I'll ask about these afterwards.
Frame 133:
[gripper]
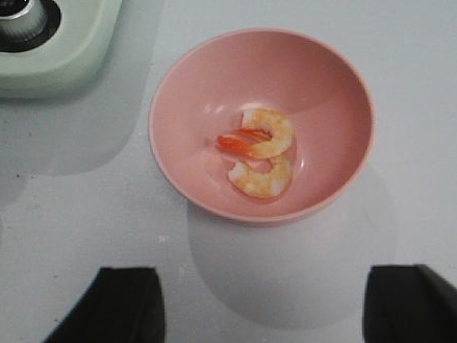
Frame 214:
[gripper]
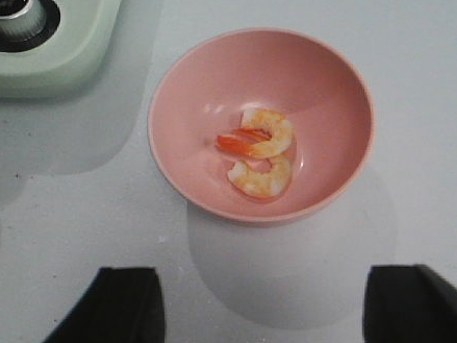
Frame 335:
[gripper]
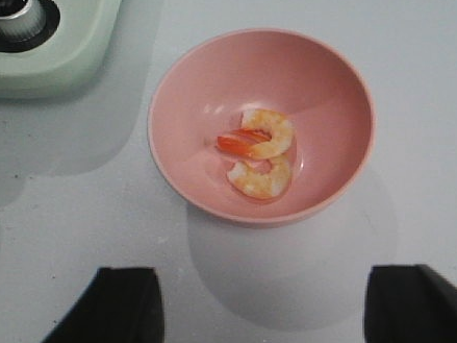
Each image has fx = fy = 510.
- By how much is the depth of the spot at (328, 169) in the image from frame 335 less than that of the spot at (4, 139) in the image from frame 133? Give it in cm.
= 5.5
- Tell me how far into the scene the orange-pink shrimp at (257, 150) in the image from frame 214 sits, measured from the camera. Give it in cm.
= 33.9
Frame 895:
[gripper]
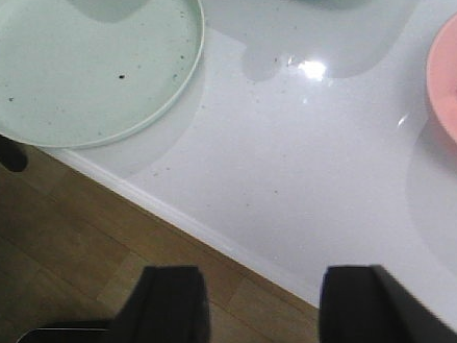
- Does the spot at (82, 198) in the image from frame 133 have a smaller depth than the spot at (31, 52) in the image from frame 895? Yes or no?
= Yes
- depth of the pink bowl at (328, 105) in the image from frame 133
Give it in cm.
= 33.7
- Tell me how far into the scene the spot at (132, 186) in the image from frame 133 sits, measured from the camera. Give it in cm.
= 35.6
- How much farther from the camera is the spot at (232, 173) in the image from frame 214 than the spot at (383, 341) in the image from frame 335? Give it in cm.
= 24.3
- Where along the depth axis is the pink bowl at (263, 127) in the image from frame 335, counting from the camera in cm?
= 35.0
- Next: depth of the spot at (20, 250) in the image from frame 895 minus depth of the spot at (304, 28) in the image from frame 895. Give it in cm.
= 85.7
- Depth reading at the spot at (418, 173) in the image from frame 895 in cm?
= 34.1
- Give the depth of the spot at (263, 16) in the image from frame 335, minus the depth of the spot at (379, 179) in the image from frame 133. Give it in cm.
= 7.2
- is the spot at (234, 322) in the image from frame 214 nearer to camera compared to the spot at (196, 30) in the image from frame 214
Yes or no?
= Yes
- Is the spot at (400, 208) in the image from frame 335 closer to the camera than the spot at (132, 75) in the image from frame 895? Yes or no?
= Yes
